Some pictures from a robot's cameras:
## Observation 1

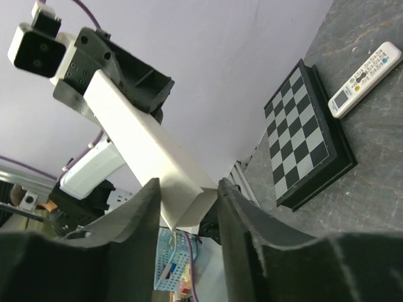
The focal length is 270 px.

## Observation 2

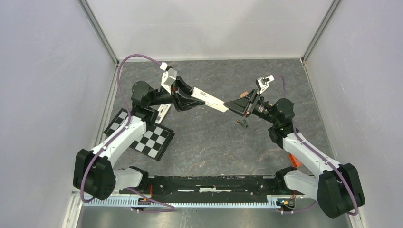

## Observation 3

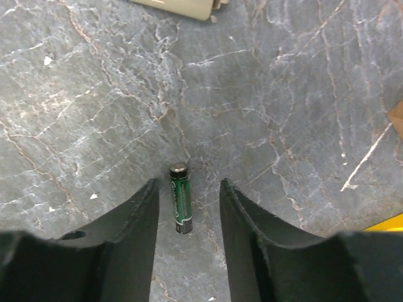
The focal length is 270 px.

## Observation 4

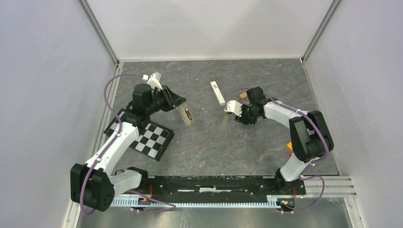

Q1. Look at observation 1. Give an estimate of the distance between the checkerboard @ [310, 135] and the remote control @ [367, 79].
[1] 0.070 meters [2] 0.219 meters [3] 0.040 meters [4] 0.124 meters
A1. [4] 0.124 meters

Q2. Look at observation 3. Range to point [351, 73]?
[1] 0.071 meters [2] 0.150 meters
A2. [2] 0.150 meters

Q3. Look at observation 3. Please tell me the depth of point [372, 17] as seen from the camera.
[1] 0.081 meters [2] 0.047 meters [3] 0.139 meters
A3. [3] 0.139 meters

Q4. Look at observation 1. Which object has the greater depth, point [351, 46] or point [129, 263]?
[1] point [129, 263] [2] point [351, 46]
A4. [2] point [351, 46]

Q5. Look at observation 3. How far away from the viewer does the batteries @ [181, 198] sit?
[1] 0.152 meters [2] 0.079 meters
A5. [1] 0.152 meters

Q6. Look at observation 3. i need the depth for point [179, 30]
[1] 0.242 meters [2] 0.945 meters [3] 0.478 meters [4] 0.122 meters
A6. [4] 0.122 meters

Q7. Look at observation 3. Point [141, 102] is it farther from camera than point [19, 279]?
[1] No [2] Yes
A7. [2] Yes

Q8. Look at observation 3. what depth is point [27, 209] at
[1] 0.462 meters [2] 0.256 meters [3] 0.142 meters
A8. [3] 0.142 meters

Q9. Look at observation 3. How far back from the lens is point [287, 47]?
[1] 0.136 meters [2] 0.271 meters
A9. [1] 0.136 meters

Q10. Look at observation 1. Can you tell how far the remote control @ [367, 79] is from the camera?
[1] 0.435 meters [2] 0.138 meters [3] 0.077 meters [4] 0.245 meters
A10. [1] 0.435 meters

